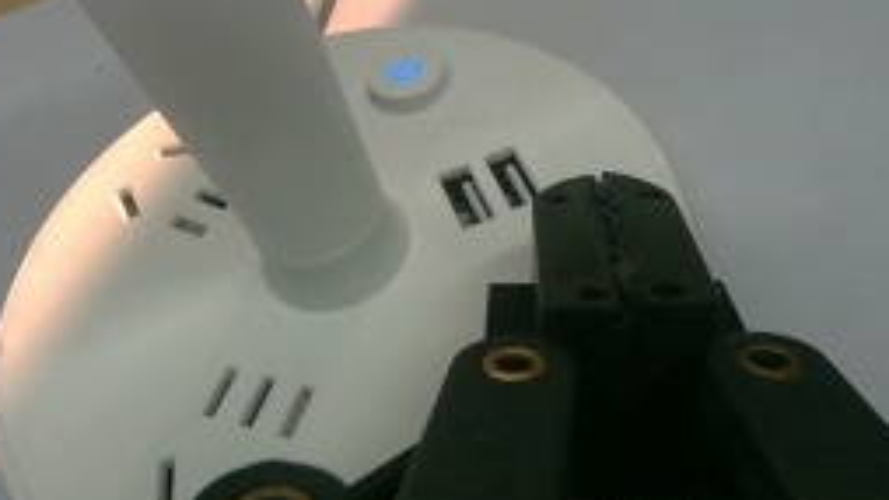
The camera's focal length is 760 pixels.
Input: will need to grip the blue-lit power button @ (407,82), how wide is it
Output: around 1.5 cm
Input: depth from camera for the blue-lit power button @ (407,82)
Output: around 14.5 cm
